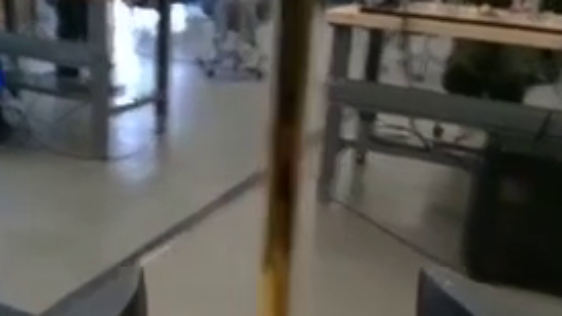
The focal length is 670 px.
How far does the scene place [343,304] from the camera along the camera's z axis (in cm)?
223.5

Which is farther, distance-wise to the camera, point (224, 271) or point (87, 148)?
point (87, 148)

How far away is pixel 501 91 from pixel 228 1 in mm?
2586

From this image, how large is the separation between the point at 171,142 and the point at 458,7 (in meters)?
1.644

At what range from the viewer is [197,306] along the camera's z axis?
2126 millimetres

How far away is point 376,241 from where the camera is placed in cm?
270.8

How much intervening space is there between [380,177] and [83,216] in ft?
4.851

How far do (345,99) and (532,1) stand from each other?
84.3 cm

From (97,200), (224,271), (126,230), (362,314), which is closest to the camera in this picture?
(362,314)

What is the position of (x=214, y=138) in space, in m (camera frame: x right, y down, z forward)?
(-0.382, -0.108, 3.735)

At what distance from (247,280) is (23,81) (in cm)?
184.2

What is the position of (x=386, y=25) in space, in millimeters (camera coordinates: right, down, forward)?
(404, -514, 2657)

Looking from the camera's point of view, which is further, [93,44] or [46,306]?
[93,44]

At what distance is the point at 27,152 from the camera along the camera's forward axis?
129.15 inches

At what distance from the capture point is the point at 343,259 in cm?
253.4

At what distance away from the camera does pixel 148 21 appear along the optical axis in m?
4.090

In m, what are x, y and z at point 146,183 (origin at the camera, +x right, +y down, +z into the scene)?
(-0.624, 0.118, 3.037)

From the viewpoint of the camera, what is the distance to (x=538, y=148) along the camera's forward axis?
2284 millimetres

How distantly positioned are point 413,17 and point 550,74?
0.682 metres

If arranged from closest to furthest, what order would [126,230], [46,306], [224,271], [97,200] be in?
[46,306] < [224,271] < [126,230] < [97,200]

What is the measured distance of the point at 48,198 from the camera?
9.161 ft

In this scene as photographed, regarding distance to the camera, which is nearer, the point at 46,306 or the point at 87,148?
the point at 46,306

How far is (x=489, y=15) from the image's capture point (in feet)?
8.989
